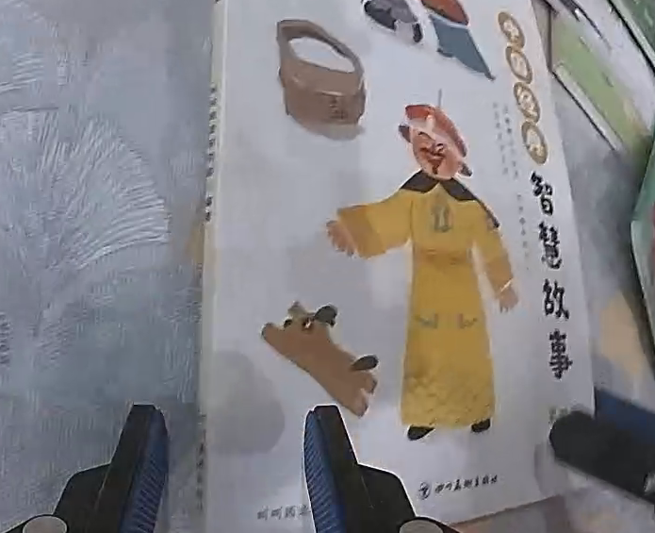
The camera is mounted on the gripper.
The spot at pixel x=594, y=204 sits 261 millimetres from the camera.
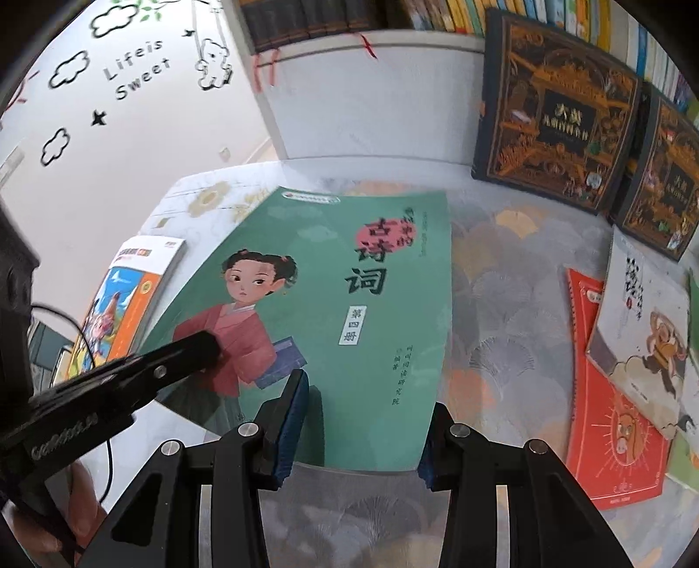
The spot at pixel x=427, y=85 sits 229 millimetres from the camera.
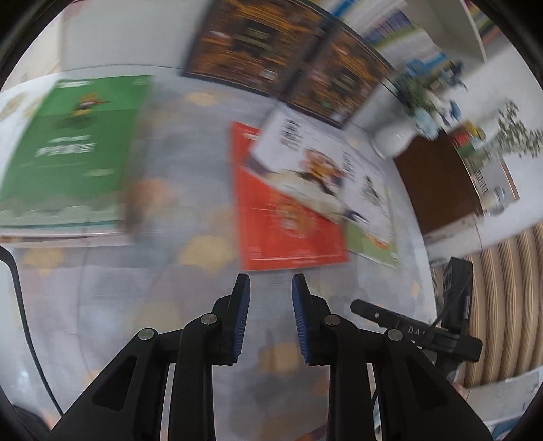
The spot at pixel x=441, y=173 sits 476 millimetres from the camera.
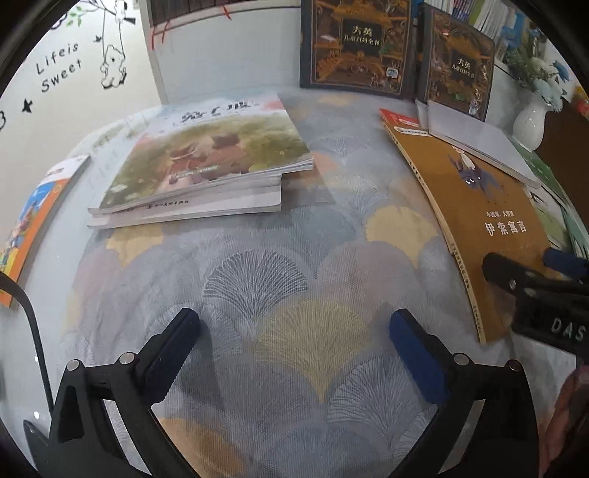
The spot at pixel x=412, y=260 sits 125 millimetres from the camera.
